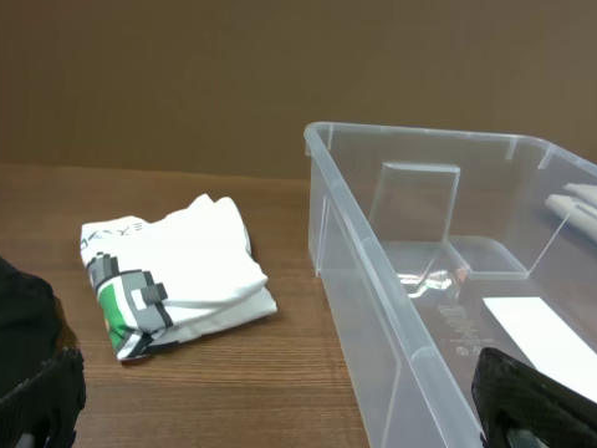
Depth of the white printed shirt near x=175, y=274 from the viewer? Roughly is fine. 33 centimetres
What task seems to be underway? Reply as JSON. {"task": "putting folded cloth into a clear bin", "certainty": "likely"}
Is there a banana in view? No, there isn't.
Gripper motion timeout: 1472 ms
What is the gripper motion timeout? 1472 ms
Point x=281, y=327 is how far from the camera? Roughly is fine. 35 centimetres
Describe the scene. A folded white cloth with a green, grey and black pattern lies on a brown wood-grain surface. To its right is a clear plastic bin with some white items inside. Black gripper parts show at the lower corners, and a dark object sits at the left edge.
